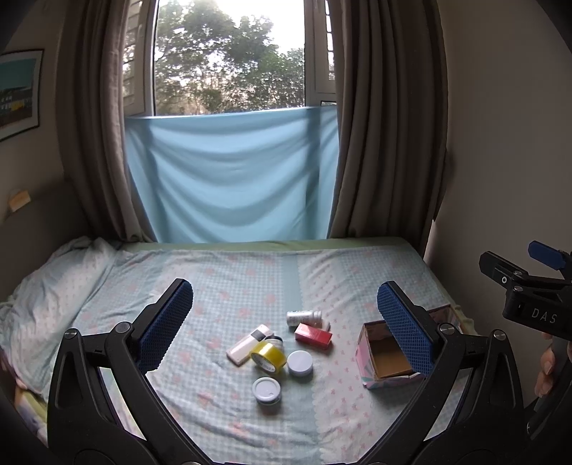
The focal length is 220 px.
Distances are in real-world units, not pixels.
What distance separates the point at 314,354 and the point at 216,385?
275mm

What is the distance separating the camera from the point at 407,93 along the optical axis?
668mm

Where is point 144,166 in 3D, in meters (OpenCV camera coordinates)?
(-0.696, -0.273, 0.909)

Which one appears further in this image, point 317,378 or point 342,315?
point 342,315

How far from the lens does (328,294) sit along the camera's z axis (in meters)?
0.713

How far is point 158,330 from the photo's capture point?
0.073m

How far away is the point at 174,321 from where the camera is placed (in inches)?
3.47

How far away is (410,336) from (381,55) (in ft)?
3.002

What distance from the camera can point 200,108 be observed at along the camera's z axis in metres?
0.858

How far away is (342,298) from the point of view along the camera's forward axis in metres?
0.690

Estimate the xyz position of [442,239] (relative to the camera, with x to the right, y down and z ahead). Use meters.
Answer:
(0.766, 0.086, 0.863)

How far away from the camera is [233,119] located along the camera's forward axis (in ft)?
2.886

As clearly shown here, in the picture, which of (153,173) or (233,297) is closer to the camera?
(233,297)

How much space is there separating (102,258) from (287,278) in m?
0.878

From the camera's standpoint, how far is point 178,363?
47.2 centimetres

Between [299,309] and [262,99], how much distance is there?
0.860m

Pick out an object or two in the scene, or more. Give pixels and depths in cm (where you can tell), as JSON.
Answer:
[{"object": "white flat bottle", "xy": [248, 344]}, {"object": "small dark-lidded jar", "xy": [274, 339], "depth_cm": 52.5}, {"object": "white-lidded jar", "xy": [266, 391], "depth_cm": 38.5}, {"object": "rumpled pillow", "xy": [54, 286]}, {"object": "yellow tape roll", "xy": [269, 357], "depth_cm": 44.1}, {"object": "white pill bottle", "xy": [304, 317], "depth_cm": 59.1}]
